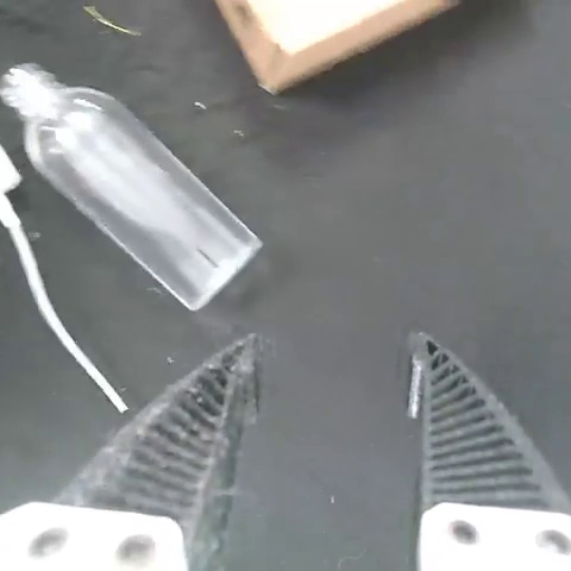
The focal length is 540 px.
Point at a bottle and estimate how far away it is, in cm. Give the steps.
Location: (135, 183)
Opposite edges: (83, 213), (156, 136)
Apparent span = sqrt((156 - 83)^2 + (213 - 136)^2) = 106 px
Actual span: about 4.6 cm
Distance from the camera = focal length * actual span / apparent span = 540 * 4.6 / 106 = 23.4 cm
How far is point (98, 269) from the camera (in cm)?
23.9
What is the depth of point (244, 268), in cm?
25.1
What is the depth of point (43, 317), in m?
0.24
